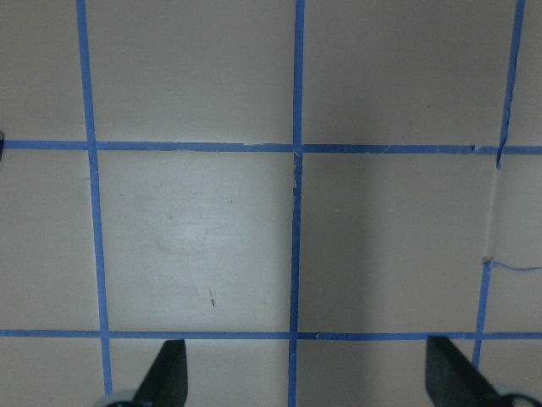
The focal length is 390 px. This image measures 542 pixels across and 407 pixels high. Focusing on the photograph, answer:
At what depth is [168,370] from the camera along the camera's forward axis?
0.124 metres

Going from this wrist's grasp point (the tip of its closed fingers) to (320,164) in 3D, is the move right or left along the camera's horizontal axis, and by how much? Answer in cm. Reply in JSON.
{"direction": "right", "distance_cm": 4.4}

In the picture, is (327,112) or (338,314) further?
(338,314)

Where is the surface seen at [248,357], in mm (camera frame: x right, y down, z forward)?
(-32, 199, 514)

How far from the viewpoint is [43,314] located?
1.637 ft

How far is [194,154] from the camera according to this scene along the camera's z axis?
46.3 centimetres

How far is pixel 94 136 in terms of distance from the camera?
0.458 m

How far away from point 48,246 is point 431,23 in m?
0.521

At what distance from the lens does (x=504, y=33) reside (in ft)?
1.445

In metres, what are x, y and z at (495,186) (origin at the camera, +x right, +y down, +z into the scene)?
(0.269, -0.022, 0.475)

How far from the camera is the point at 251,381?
20.49 inches

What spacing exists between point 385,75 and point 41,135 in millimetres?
404

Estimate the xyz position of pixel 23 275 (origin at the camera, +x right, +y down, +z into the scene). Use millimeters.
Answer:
(-312, 87, 489)

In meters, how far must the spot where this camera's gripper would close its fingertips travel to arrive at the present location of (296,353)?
0.379

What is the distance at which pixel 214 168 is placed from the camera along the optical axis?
1.530ft

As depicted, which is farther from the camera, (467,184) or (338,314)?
(338,314)

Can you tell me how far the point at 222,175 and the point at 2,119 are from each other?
26.1 centimetres

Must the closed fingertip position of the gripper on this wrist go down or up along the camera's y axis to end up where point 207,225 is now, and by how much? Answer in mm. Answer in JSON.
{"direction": "up", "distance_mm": 32}

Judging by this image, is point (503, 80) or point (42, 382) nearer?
point (503, 80)

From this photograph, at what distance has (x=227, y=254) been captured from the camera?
48.7 cm

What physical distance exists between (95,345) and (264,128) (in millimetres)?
353

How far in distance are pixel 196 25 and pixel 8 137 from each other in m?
0.254

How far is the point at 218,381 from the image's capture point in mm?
520

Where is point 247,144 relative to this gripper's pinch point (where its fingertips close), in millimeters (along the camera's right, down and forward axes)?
(-42, -129, 301)

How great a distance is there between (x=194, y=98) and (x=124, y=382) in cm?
37.9
